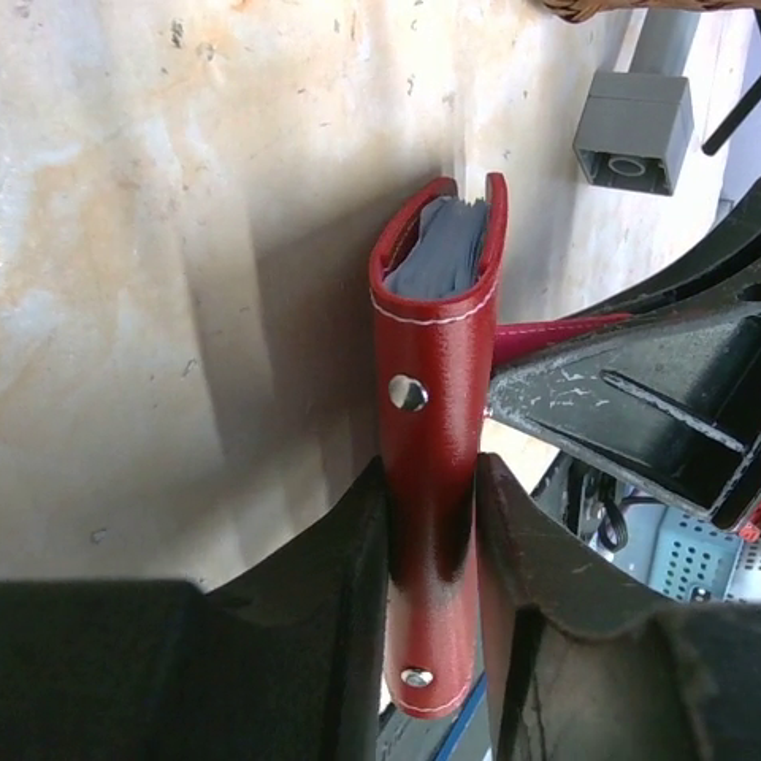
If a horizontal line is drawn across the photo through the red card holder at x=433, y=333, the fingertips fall below it.
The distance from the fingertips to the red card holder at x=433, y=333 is 50 millimeters.
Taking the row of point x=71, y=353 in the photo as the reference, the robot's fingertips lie below it.
